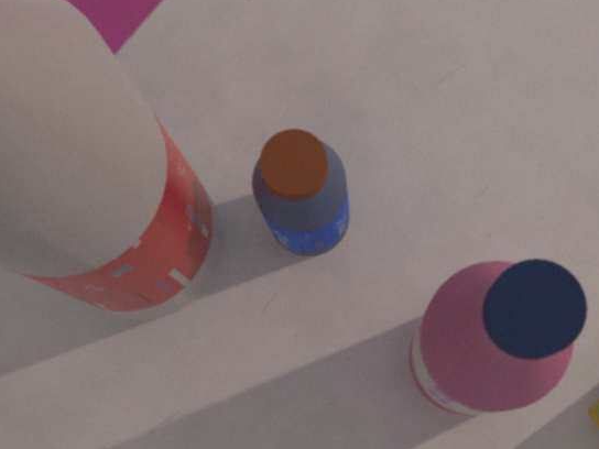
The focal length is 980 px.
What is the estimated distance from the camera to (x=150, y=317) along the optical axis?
1.744 ft

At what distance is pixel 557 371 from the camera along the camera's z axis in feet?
1.219

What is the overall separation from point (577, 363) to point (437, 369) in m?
0.167

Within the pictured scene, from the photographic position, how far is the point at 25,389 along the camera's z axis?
21.09 inches

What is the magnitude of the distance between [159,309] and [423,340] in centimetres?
17.5

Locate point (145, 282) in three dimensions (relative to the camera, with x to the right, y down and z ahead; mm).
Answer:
(-69, 26, 445)

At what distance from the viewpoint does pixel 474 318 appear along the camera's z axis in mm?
336

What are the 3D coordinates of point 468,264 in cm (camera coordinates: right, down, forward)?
(9.2, 2.2, 53.3)

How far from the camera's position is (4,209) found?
0.992 feet

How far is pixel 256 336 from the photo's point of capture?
1.748 ft

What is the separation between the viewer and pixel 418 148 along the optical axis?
54.8 cm

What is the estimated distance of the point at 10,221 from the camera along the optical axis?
0.307m

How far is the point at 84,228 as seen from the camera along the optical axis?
33.8cm

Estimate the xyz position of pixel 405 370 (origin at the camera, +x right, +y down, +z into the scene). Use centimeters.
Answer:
(5.7, 7.8, 52.3)
